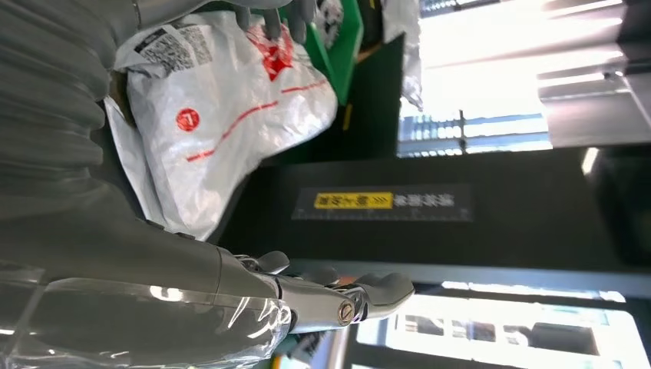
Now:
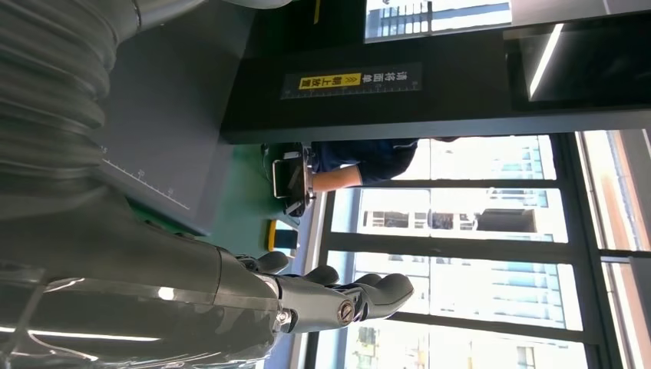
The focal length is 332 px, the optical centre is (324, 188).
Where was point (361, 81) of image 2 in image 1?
[393, 204]
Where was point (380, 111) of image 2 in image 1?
[418, 245]
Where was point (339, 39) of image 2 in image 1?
[369, 146]
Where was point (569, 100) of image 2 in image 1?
out of view
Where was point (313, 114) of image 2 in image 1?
[329, 241]
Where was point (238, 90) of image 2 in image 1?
[244, 203]
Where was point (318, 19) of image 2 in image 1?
[347, 126]
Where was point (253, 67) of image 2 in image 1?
[265, 177]
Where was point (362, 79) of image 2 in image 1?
[394, 201]
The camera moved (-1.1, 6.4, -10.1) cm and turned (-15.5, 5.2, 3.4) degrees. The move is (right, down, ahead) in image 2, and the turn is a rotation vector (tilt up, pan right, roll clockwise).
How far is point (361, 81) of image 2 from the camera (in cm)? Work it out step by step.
Same point in image 1: (393, 204)
Lens distortion: small
Without the rotation = (393, 204) rotated by (15.5, -5.2, -3.4) degrees = (361, 110)
Shift in y = 110 − 81 = 29 px
Pixels from centre = 110 − 188 = -78 px
Depth = (focal length × move down − pixels from centre × move ahead) / shift = (332 × 6.4 − (-78) × (-10.1)) / 29 = (2124.8 − 787.8) / 29 = 1337 / 29 = 46.1 cm
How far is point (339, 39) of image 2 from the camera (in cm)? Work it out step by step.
Same point in image 1: (369, 146)
Lens distortion: small
Without the rotation = (369, 146) rotated by (15.5, -5.2, -3.4) degrees = (335, 48)
Shift in y = 48 − 39 = 9 px, too small to triangulate
Depth by eye ≈ 70.1 cm
